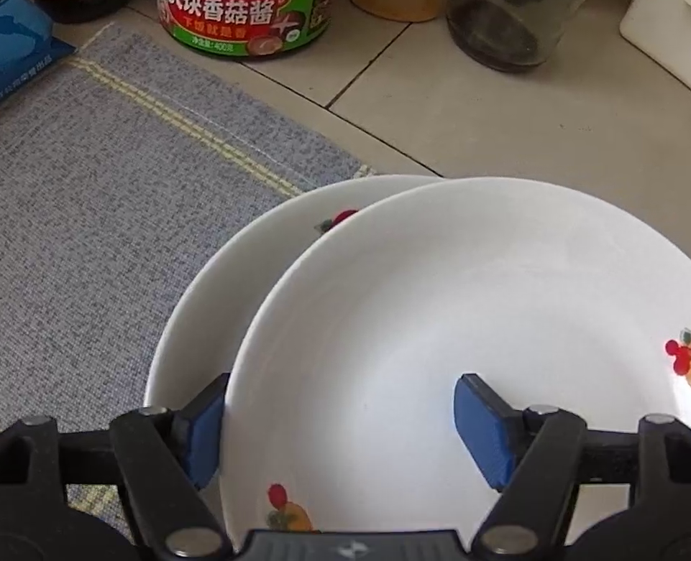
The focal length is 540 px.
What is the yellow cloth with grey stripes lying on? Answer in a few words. The cloth is grey with yellow stripes; it's on a tiled surface.
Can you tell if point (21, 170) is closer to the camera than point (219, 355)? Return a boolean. False
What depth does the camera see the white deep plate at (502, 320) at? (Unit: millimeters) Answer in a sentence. From the lens, the white deep plate at (502, 320) is about 173mm away.
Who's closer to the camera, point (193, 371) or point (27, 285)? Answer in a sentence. Measured from the camera, the closer of point (193, 371) and point (27, 285) is point (193, 371).
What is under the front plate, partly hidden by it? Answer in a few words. Another white plate
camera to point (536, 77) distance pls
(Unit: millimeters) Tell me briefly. In camera coordinates, point (536, 77) has a depth of 287mm.
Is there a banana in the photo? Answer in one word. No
